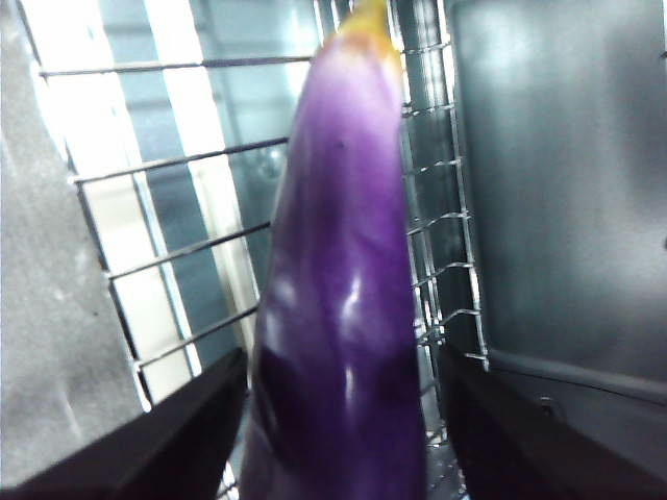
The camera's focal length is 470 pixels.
- How far does the eggplant at pixel (339, 314) lie from the point of view of this shot?
- 0.113 m
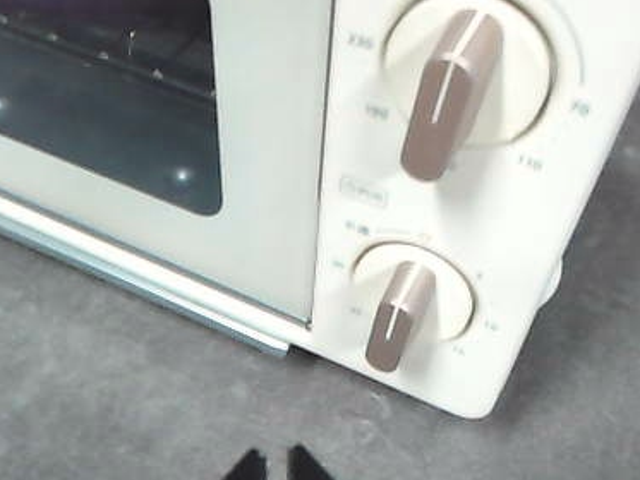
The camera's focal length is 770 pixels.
- How far does point (587, 352) lie from the point of view of this shot?
- 0.309 m
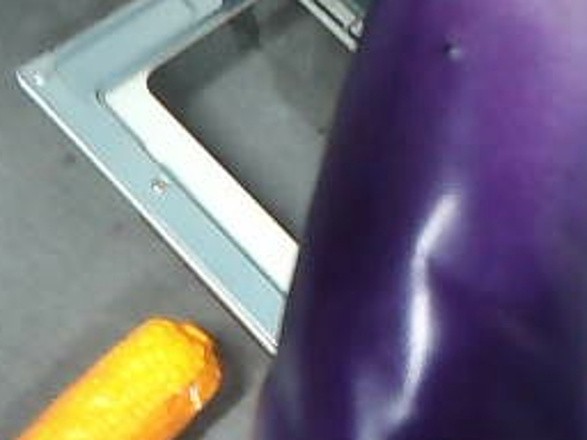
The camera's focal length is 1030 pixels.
- How far does point (81, 35) lie from the point of view of this shot?
- 0.531 m
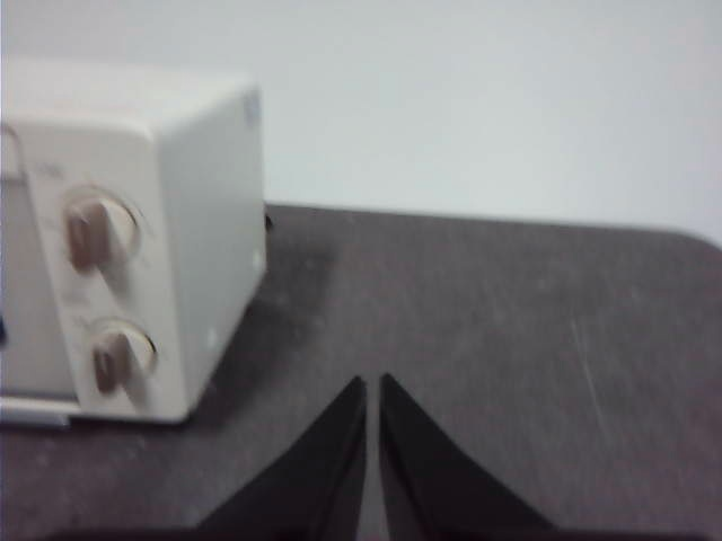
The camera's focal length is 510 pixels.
- How far does the oven at pixel (123, 237) lie from the point of view of this shot?
- 0.245 m
